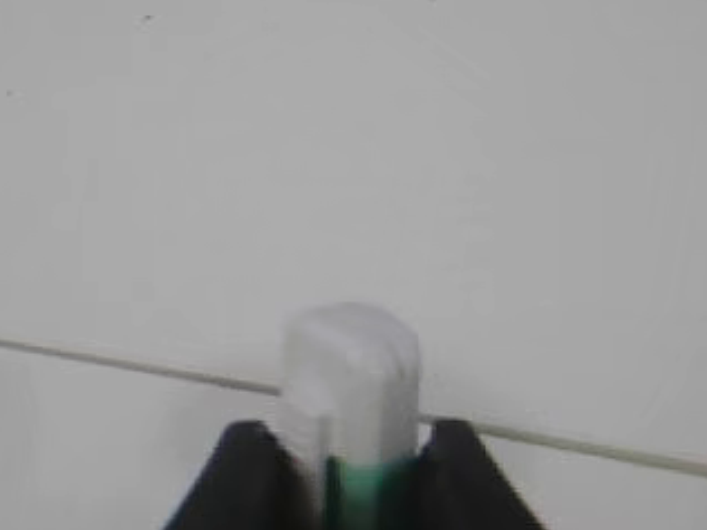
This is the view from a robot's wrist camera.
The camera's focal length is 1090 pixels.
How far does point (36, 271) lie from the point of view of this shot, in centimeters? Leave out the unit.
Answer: 35.8
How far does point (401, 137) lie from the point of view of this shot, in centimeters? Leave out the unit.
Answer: 37.7
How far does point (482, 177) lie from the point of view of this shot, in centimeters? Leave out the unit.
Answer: 35.8
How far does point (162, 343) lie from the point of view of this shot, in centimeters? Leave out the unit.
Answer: 33.0
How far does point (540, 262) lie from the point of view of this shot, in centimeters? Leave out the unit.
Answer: 33.1
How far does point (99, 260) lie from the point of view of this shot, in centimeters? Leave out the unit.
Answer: 35.7
